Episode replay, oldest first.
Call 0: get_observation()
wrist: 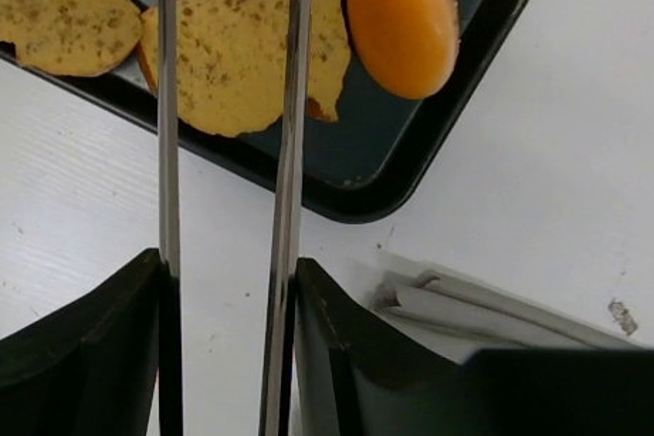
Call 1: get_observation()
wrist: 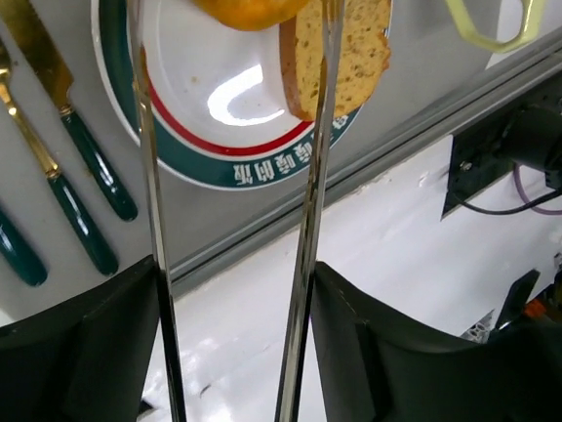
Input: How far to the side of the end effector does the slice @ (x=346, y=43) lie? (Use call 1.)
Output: Right: 6.8 cm
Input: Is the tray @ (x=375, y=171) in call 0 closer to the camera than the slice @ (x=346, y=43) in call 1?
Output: No
